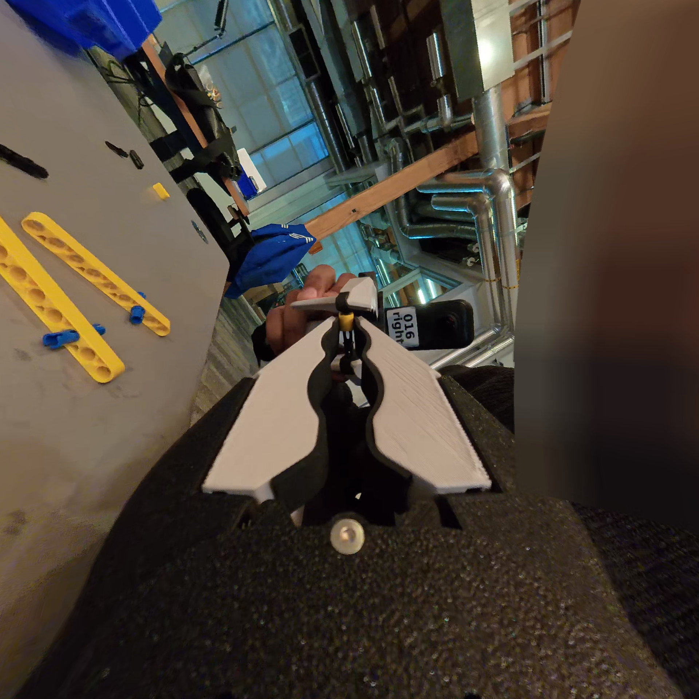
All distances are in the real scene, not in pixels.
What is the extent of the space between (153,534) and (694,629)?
205mm

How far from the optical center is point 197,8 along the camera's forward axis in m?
4.514

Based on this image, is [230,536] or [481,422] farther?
[481,422]

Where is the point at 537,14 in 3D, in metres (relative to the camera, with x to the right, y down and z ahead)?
(1.450, -2.588, 2.262)

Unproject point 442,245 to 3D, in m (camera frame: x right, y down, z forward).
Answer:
(1.291, -1.444, 4.088)

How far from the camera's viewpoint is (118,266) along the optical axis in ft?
0.546

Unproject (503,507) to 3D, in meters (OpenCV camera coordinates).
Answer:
(0.032, 0.033, 0.060)

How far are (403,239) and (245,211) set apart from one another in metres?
3.380

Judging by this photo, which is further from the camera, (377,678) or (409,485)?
(409,485)

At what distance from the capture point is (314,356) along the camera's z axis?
10.5 centimetres

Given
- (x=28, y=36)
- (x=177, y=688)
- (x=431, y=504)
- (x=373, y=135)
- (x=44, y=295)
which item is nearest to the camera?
(x=177, y=688)

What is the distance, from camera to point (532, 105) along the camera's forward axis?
268.4 cm

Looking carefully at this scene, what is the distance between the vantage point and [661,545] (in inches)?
5.63

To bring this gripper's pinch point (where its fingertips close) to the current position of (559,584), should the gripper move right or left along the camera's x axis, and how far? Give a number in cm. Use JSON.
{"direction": "right", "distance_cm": 3.5}

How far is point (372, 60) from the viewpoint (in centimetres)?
361.2

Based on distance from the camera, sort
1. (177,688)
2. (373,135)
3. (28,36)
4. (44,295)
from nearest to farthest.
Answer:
1. (177,688)
2. (44,295)
3. (28,36)
4. (373,135)

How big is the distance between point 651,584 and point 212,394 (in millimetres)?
1866

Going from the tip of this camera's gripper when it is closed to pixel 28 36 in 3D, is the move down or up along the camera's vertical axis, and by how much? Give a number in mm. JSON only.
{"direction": "up", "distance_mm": 225}

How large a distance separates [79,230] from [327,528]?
0.624 ft

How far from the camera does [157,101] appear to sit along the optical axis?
4.062 ft

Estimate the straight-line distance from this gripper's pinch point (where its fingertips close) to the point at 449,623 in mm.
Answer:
124

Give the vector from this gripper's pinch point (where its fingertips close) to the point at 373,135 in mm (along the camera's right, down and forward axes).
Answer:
(346, -3087, 4100)

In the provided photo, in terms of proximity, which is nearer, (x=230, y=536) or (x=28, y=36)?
(x=230, y=536)

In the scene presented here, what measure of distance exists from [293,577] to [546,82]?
3678 millimetres

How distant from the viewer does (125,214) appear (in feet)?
0.701

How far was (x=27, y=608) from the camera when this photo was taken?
62mm

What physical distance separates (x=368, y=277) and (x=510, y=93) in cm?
358.4
